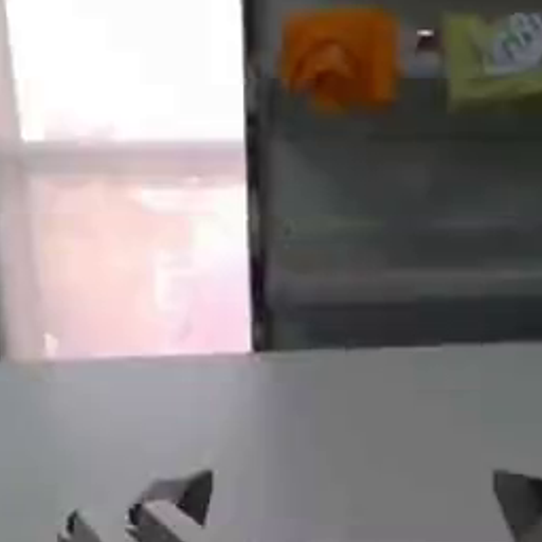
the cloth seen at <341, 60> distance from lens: 107 centimetres
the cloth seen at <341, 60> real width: 18 centimetres
